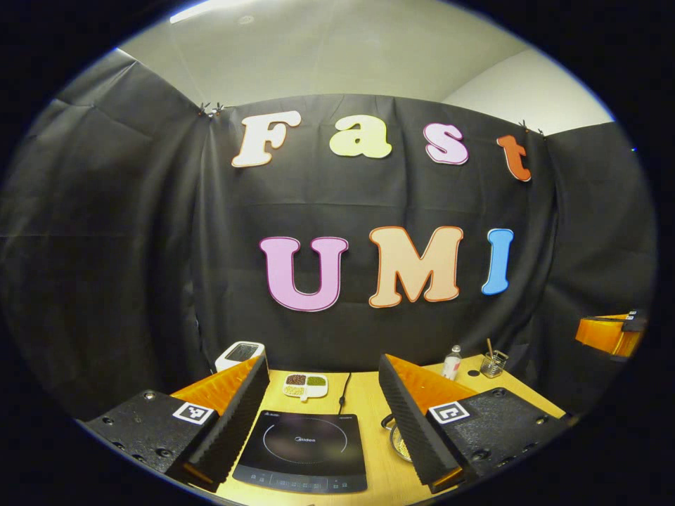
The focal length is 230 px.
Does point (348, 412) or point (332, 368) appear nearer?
point (348, 412)

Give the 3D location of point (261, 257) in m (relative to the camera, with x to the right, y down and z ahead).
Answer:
(-0.270, 0.018, 0.764)

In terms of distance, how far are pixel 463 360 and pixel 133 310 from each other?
122.3 cm

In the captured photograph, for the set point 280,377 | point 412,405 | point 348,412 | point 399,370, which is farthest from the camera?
point 280,377

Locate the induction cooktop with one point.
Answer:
[304, 450]

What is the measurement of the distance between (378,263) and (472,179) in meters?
0.54

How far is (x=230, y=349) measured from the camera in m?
0.62

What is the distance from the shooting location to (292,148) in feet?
2.49

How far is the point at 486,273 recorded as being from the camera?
0.72m

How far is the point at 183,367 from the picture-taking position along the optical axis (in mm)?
605

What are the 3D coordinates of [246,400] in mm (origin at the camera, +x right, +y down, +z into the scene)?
(-47, 90, 88)

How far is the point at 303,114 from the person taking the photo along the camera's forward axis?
0.77m

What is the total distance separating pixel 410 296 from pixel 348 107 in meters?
0.88

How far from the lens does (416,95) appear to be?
78.3 centimetres

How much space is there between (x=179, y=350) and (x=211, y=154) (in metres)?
0.94

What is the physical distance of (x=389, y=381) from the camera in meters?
0.12

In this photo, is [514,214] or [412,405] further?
[514,214]

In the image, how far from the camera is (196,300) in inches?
29.58
